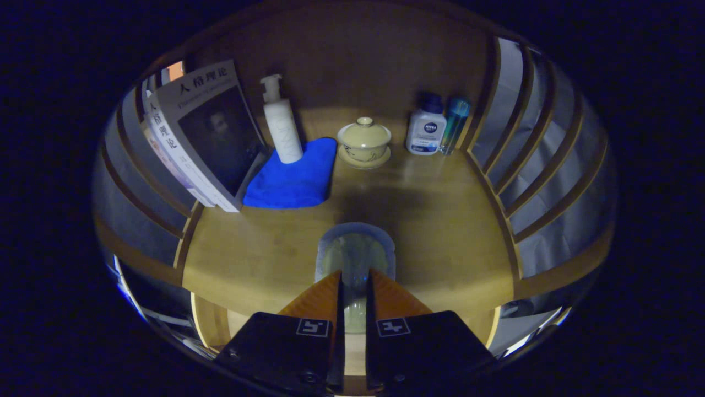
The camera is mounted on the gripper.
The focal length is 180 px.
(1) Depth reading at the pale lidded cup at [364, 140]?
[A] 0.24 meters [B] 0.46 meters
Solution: [A]
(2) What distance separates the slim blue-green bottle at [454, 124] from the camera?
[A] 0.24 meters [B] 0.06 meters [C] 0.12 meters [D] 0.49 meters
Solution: [A]
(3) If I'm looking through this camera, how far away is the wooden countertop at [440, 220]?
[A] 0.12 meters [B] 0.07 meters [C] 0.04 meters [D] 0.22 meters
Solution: [D]
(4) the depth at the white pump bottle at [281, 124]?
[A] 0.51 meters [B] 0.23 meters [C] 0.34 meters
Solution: [B]
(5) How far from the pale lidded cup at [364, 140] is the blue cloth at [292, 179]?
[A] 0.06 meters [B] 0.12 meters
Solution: [B]
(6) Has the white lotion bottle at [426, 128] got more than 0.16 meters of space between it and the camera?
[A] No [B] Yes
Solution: [B]
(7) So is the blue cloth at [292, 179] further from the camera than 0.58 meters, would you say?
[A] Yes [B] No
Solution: [B]
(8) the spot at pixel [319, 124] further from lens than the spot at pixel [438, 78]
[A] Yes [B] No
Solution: [A]
